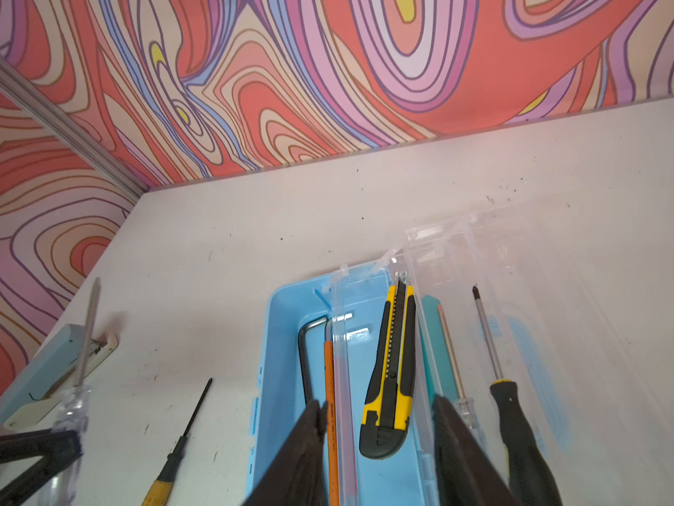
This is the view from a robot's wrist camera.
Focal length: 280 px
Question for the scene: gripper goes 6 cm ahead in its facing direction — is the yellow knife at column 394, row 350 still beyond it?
Yes.
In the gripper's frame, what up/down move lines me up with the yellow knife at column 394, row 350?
10.6 cm down.
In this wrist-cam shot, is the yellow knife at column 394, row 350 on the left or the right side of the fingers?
Right.
